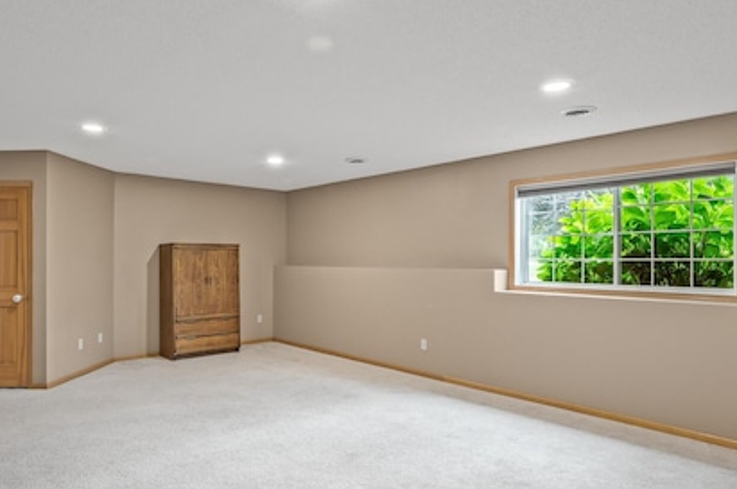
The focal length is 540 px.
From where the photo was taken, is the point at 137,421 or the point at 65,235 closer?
the point at 137,421

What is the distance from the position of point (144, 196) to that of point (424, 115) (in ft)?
13.5

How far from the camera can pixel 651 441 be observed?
372 centimetres

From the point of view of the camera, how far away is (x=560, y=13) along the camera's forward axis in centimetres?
228

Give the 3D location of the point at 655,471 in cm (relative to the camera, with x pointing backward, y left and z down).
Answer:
(-317, -163, 131)

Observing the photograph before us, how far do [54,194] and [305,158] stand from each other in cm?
246

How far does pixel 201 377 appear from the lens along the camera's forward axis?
212 inches

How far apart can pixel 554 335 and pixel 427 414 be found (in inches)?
50.5

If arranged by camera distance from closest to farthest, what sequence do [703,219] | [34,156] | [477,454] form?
[477,454] → [703,219] → [34,156]

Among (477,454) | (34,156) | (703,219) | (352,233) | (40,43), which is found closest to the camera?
(40,43)

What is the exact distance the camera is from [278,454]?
3.29 meters

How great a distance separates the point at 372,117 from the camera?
3.87 m

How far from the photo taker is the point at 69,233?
5.29m

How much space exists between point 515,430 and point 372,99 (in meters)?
2.50

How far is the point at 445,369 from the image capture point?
544 centimetres

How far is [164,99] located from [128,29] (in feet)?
3.48

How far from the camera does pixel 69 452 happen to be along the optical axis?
3218mm

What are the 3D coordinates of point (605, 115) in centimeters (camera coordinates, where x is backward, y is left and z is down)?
(-386, -162, -89)

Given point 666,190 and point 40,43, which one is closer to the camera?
point 40,43

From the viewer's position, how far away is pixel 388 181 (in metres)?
6.41

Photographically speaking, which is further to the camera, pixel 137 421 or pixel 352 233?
pixel 352 233

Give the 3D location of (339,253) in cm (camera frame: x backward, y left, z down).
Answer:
(-705, 39, 12)

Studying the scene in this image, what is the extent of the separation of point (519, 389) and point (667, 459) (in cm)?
152
